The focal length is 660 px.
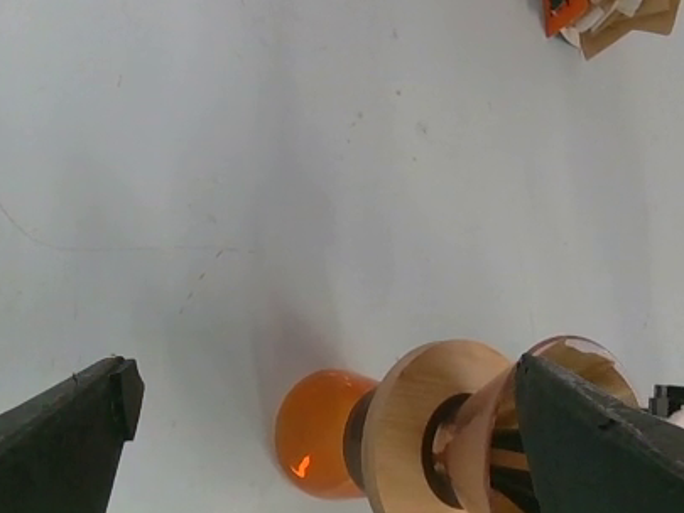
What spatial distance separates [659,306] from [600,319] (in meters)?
0.10

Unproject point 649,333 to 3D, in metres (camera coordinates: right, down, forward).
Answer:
(0.321, 0.081, 0.690)

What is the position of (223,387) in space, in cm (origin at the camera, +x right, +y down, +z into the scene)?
(-7.8, 8.6, 42.7)

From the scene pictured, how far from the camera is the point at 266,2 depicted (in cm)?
49.2

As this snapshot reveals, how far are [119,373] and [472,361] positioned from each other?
9.69 inches

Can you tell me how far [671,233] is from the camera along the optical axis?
74.0 cm

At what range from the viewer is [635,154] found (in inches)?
28.49

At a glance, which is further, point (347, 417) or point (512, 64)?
point (512, 64)

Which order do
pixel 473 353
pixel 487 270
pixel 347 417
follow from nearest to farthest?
pixel 473 353 → pixel 347 417 → pixel 487 270

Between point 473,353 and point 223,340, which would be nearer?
point 473,353

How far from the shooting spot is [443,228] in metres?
0.55

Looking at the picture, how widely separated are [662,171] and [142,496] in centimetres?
64.6

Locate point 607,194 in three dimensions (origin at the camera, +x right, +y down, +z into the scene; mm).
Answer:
(272, -63, 685)

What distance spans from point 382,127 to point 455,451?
30.3cm

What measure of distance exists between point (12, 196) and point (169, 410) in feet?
0.52

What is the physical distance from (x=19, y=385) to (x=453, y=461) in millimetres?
242

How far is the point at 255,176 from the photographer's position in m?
0.47

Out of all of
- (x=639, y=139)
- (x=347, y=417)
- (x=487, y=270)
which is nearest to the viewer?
(x=347, y=417)

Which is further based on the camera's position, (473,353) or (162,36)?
(162,36)

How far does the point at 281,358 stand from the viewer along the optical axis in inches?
17.86

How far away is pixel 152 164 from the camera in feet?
1.39

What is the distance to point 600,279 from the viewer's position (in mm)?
659

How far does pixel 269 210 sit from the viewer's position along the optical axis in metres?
0.47
